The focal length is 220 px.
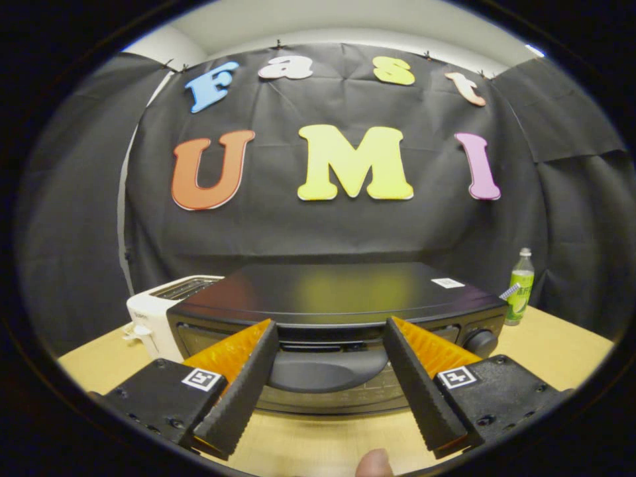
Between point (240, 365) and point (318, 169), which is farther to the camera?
point (318, 169)

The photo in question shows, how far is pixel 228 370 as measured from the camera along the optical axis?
0.080 metres

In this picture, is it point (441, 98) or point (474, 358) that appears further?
point (441, 98)

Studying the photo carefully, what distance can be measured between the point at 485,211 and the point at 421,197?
0.263 metres

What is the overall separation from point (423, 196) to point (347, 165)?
0.837 feet

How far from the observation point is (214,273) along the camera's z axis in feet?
1.982

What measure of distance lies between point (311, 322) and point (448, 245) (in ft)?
1.975

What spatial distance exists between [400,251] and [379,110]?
577 millimetres

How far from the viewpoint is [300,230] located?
0.604 metres

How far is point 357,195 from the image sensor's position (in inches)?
23.96

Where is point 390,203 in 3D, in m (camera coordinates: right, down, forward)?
(0.210, -0.118, 0.601)

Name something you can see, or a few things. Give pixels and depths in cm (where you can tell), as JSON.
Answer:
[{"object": "handle", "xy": [328, 370]}, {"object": "shut toaster oven", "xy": [336, 298], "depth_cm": 19.9}]

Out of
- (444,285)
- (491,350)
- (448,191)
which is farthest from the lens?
(448,191)

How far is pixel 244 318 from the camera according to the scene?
0.152 m

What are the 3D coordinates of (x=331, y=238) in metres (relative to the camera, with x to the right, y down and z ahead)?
(0.037, 0.001, 0.599)

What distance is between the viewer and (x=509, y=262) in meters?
0.582

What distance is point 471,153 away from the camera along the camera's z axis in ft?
1.903

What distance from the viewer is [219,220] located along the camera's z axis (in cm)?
61.2
